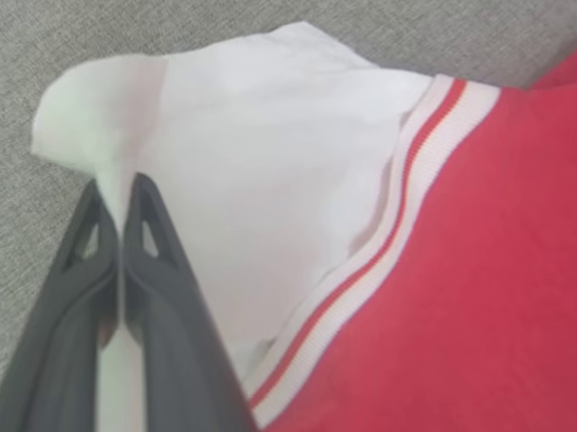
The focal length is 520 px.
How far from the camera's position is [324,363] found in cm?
17.1

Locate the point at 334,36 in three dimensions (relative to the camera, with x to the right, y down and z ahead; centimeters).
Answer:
(1.6, -6.1, 17.8)

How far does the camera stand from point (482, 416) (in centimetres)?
18.4

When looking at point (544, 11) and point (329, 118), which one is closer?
point (329, 118)

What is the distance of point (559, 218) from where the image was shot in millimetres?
192

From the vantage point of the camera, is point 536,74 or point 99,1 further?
point 536,74

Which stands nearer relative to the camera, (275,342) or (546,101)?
(275,342)

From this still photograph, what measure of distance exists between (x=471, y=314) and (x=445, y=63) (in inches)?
3.21

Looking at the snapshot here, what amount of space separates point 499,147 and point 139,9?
12.7cm

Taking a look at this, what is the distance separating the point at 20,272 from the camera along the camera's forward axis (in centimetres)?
15.4

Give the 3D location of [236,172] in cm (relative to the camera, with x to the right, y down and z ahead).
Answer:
(-1.6, -1.4, 16.6)

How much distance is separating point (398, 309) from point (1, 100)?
14.6cm

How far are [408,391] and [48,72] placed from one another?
153mm

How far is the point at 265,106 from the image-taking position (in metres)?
0.17

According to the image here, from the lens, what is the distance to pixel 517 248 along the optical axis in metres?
0.19

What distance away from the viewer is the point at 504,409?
186 millimetres

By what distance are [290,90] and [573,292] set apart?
4.31 inches

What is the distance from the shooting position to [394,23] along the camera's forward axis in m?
0.18

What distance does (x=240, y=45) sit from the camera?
16.9cm

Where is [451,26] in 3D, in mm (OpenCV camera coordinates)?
(54, -65, 187)

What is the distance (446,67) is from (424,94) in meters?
0.01
